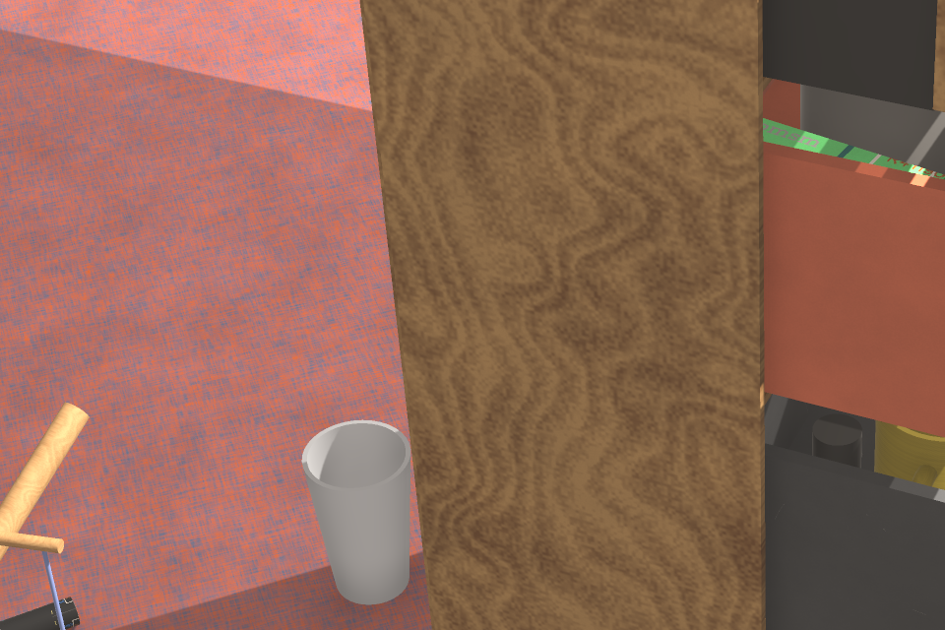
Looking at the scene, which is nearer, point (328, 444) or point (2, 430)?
point (328, 444)

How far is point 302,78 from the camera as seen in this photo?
206.5 cm

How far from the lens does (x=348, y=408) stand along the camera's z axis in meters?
1.727

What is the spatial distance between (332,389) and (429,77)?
2.067 ft

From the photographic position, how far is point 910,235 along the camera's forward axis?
107.9 cm

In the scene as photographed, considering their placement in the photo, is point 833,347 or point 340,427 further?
point 340,427

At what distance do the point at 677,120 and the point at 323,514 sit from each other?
1.700 ft

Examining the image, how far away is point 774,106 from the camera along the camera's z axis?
1350mm

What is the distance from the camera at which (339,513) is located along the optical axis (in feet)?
4.989

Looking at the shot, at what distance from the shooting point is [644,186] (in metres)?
1.118

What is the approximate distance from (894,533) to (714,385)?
0.110 m

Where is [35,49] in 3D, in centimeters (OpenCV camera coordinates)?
(-36.3, -22.1, 213.1)

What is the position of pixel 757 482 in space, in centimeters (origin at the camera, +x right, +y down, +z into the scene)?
(13.2, 7.8, 119.1)

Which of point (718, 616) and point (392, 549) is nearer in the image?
point (718, 616)

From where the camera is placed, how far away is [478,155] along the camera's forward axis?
115.2 centimetres

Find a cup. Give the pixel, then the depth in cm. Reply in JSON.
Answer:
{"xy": [362, 506], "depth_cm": 151.4}

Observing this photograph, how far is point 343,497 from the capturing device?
1.509 meters

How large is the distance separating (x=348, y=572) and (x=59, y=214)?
50.4 cm
